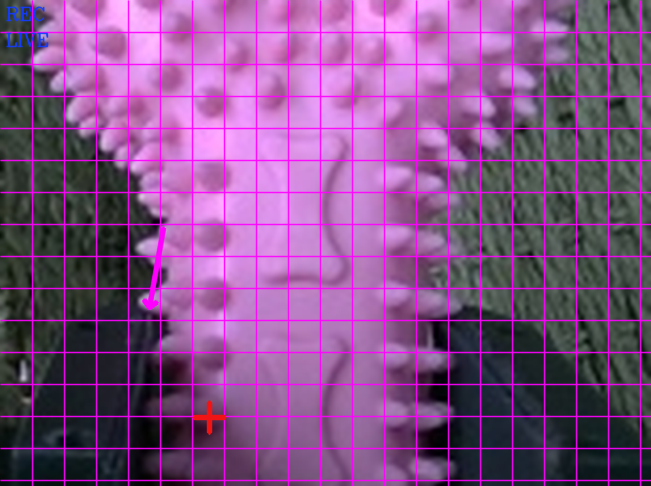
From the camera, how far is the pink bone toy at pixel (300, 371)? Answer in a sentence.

In this image, the depth of the pink bone toy at pixel (300, 371) is roughly 76 mm.

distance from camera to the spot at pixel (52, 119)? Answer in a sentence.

In this image, the depth of the spot at pixel (52, 119) is roughly 187 mm.

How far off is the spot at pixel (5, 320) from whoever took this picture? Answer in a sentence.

In this image, the depth of the spot at pixel (5, 320) is roughly 139 mm.

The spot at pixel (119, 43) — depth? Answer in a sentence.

The camera is separated from the spot at pixel (119, 43) by 79 mm.

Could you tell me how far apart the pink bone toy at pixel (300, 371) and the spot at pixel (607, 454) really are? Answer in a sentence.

The straight-line distance between the pink bone toy at pixel (300, 371) and the spot at pixel (607, 454) is 24 mm.

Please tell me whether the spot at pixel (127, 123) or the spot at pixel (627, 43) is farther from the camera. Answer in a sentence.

Out of the spot at pixel (127, 123) and the spot at pixel (627, 43), the one further from the camera is the spot at pixel (627, 43).

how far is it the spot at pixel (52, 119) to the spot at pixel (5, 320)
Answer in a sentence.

The distance separating the spot at pixel (52, 119) and the spot at pixel (5, 320) is roughly 61 mm.

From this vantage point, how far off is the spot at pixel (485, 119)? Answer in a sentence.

The z-distance from the camera to the spot at pixel (485, 119) is 80 mm.

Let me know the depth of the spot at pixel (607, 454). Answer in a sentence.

Along the camera's viewing axis, the spot at pixel (607, 454) is 70 mm out.

